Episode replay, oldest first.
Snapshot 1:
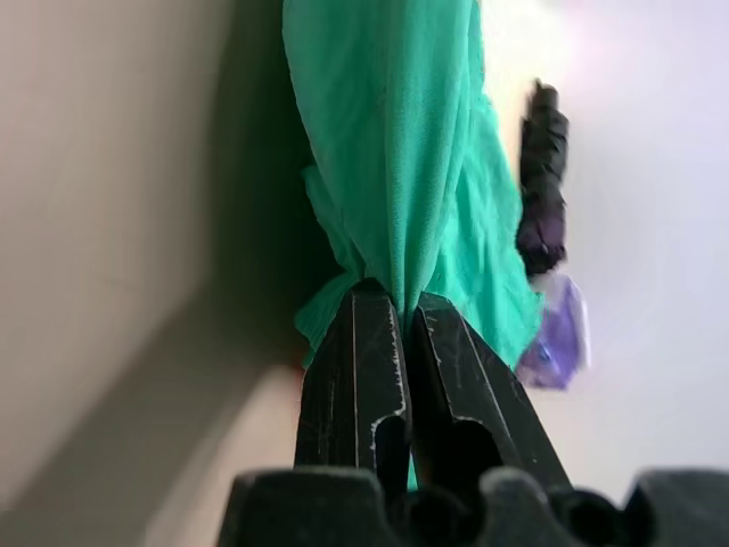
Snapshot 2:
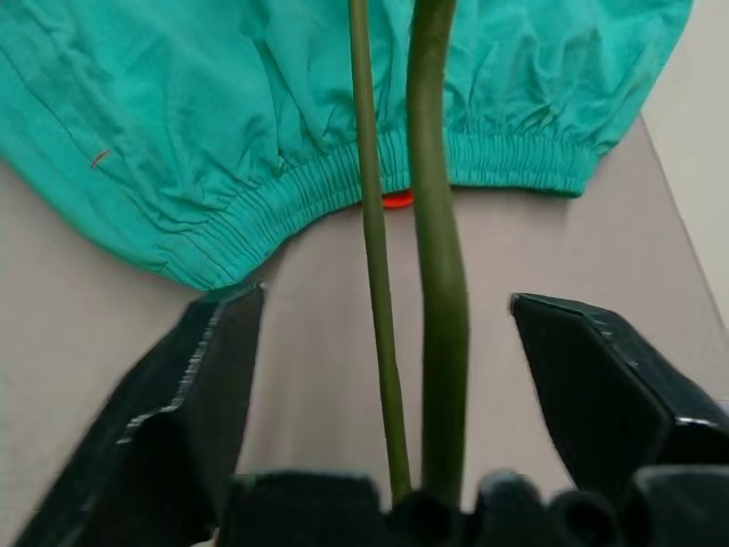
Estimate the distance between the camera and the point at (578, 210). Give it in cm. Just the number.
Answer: 25.4
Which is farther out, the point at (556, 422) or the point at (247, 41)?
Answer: point at (247, 41)
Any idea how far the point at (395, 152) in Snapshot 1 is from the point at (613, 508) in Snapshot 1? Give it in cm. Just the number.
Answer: 6.1
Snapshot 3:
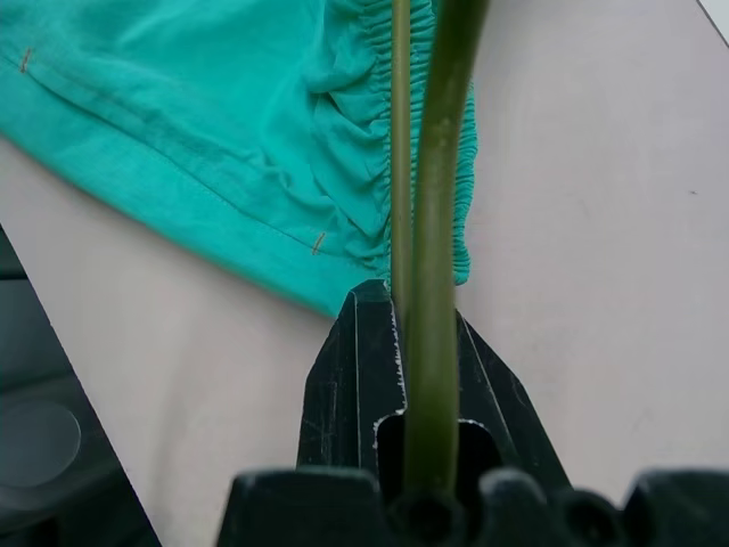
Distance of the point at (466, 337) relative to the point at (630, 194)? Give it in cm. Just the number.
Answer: 20.4
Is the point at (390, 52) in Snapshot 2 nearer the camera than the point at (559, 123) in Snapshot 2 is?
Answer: yes
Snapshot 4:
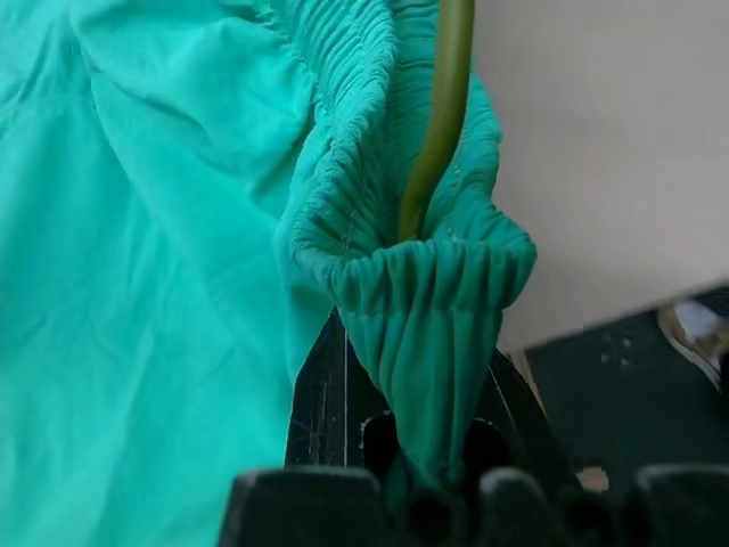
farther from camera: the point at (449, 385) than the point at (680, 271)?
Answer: no
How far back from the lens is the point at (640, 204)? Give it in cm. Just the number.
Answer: 22.0
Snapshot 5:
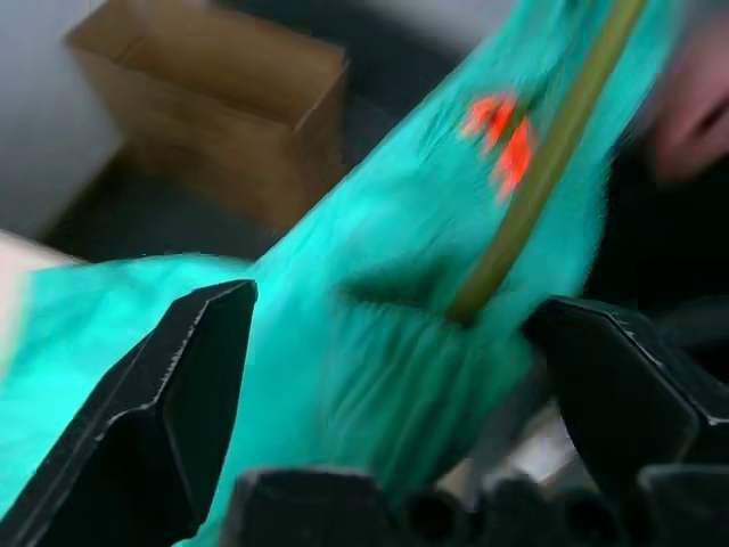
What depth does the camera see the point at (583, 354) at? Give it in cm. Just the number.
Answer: 8.1
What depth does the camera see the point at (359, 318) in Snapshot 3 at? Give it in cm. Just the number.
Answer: 7.3
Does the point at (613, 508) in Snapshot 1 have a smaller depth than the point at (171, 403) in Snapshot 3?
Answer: yes
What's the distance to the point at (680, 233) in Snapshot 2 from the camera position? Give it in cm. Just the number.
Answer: 28.4
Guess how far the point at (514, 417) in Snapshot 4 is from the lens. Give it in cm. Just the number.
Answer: 6.0
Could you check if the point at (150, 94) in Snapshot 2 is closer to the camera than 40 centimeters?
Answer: yes
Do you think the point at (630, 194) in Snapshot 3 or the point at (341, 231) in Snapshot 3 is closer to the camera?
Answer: point at (341, 231) in Snapshot 3
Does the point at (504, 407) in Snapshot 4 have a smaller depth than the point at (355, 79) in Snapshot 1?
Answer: yes
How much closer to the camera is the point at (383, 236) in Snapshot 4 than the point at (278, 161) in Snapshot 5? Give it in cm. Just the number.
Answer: 76.3
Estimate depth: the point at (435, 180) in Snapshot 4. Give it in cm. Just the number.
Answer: 7.1
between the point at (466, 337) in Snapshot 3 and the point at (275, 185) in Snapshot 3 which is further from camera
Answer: point at (275, 185) in Snapshot 3
